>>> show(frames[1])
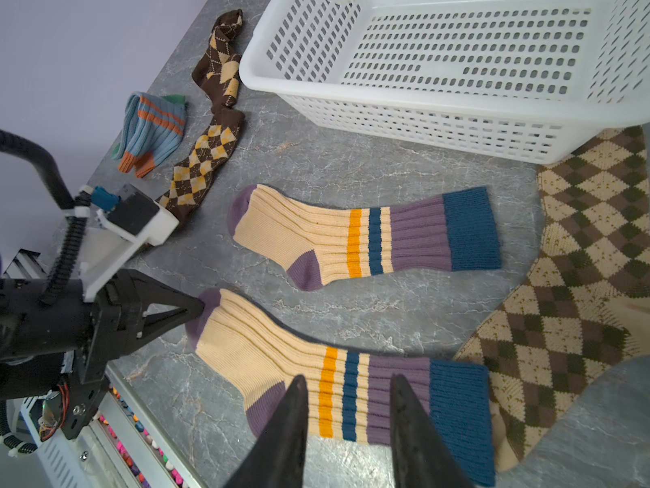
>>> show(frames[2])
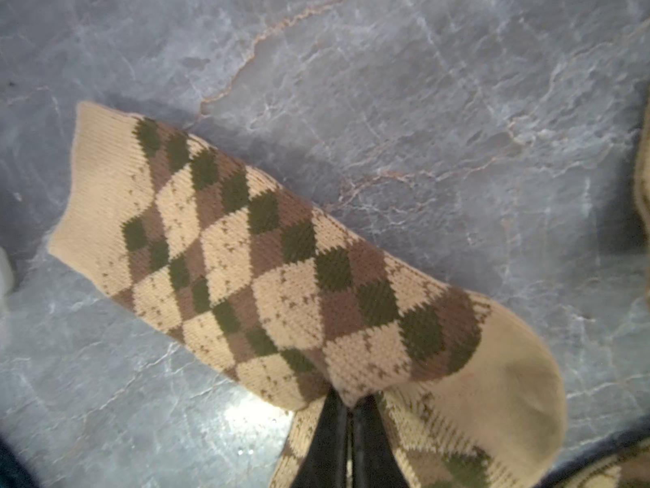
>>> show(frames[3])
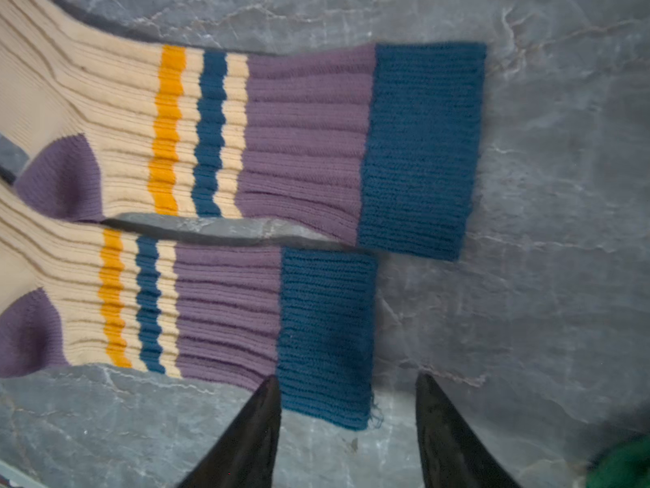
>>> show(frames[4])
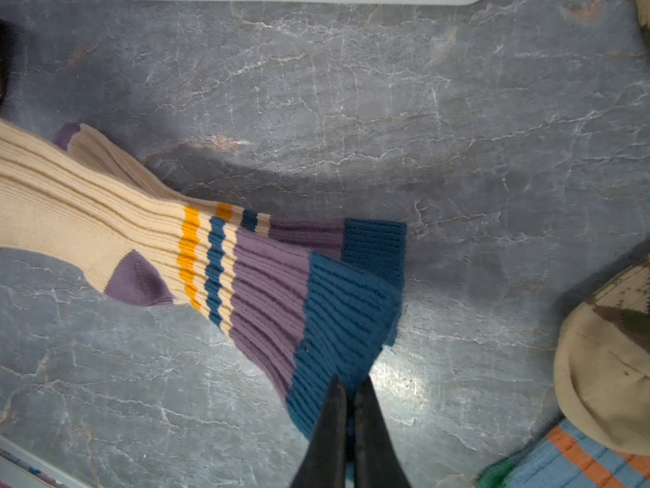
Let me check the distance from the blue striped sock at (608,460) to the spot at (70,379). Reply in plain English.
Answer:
They're about 399 millimeters apart.
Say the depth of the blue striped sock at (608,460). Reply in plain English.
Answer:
Roughly 139 millimeters.
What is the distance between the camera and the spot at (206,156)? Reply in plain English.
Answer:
Around 215 millimeters.
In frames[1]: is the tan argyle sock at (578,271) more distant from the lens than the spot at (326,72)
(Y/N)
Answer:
N
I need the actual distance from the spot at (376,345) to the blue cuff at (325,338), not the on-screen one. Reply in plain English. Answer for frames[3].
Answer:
23 millimeters
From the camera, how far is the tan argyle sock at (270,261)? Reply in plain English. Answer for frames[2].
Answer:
Looks like 99 millimeters.
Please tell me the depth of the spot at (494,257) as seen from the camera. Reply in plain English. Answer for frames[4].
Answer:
Maybe 157 millimeters.
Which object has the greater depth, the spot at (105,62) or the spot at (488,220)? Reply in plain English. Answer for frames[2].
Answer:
the spot at (105,62)
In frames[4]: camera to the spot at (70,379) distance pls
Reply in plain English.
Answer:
265 millimeters from the camera.
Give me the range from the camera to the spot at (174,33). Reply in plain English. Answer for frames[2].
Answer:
The depth is 108 millimeters.
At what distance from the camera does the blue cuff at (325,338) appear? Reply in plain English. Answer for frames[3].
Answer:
Somewhere near 122 millimeters.
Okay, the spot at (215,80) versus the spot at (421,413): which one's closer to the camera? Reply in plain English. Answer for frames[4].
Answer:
Looks like the spot at (421,413).
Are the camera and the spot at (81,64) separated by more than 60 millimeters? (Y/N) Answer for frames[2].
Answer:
Y
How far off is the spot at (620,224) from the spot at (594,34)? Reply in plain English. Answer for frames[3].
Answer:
I get 62 millimeters.
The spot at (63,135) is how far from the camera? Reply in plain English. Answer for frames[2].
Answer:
Estimated at 125 millimeters.
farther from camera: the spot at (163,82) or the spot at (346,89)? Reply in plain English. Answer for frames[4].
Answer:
The spot at (163,82), by depth.
